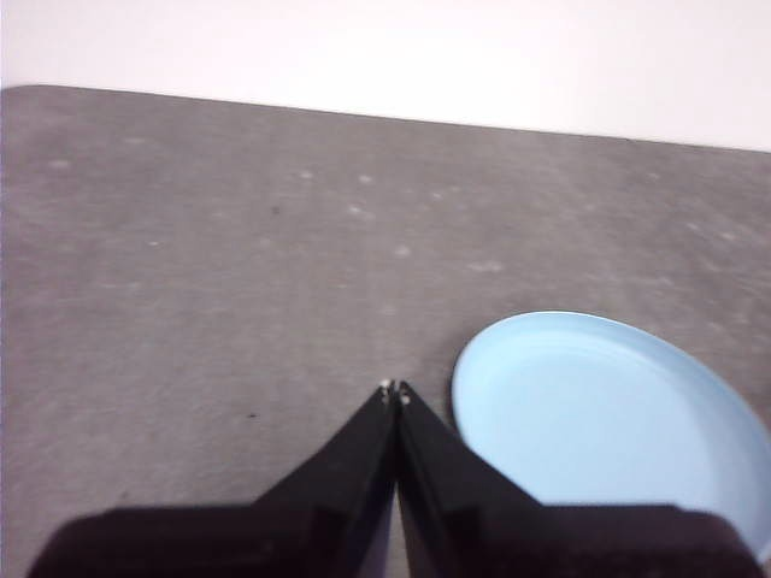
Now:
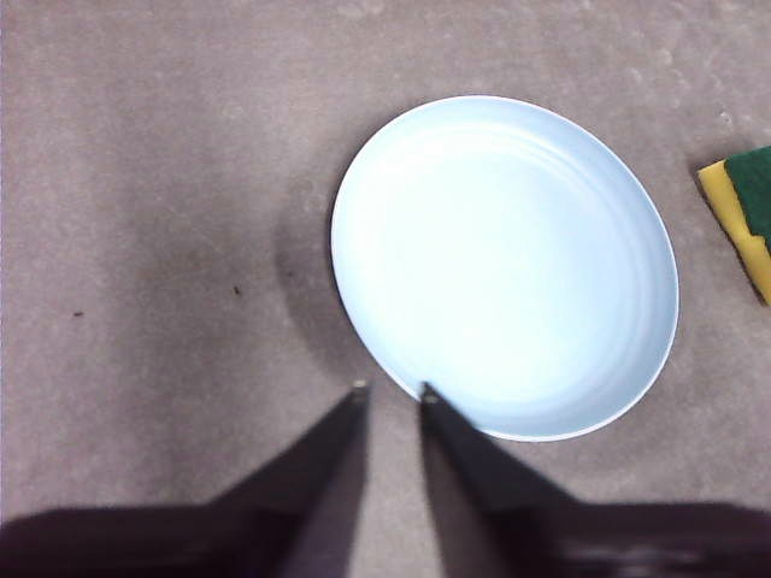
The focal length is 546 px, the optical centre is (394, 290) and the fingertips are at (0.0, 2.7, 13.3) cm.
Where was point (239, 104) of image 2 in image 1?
[392, 307]
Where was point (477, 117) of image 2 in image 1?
[574, 329]
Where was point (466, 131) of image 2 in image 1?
[565, 337]
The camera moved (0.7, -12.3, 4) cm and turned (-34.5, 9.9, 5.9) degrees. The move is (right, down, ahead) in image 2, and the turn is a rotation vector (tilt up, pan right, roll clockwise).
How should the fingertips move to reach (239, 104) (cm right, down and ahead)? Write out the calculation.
Match in image 1: (392, 307)
Lens distortion: small
With the camera's turn undone = (392, 307) rotated by (34.5, -9.9, -5.9) degrees = (266, -58)
Parallax in y = -58 - 104 = -162 px
Pixels from centre = -58 - 290 = -348 px
Depth = (focal length * move down - pixels from centre * move ahead) / parallax = (546 * (-12.3) - (-348) * 4) / (-162) = (-6715.8 - (-1392)) / (-162) = -5323.8 / (-162) = 32.9 cm
Right of the camera = (x - centre x) * depth / focal length = (239 - 394) * 32.9 / 546 = -9.3 cm
Down from the camera = (y - centre y) * depth / focal length = (104 - 290) * 32.9 / 546 = -11.2 cm
From the fingertips = (right, down, depth) - fingertips = (-9.3, -11.2, 32.9) - (0.0, 2.7, 13.3) = (-9.3, -13.9, 19.6) cm
Between the fingers? no
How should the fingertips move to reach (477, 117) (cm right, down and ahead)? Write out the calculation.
Match in image 1: (574, 329)
Lens distortion: small
With the camera's turn undone = (574, 329) rotated by (34.5, -9.9, -5.9) degrees = (476, -42)
Parallax in y = -42 - 117 = -159 px
Pixels from centre = -42 - 290 = -332 px
Depth = (focal length * move down - pixels from centre * move ahead) / parallax = (546 * (-12.3) - (-332) * 4) / (-159) = (-6715.8 - (-1328)) / (-159) = -5387.8 / (-159) = 33.9 cm
Right of the camera = (x - centre x) * depth / focal length = (477 - 394) * 33.9 / 546 = 5.2 cm
Down from the camera = (y - centre y) * depth / focal length = (117 - 290) * 33.9 / 546 = -10.7 cm
From the fingertips = (right, down, depth) - fingertips = (5.2, -10.7, 33.9) - (0.0, 2.7, 13.3) = (5.2, -13.4, 20.6) cm
Between the fingers? no
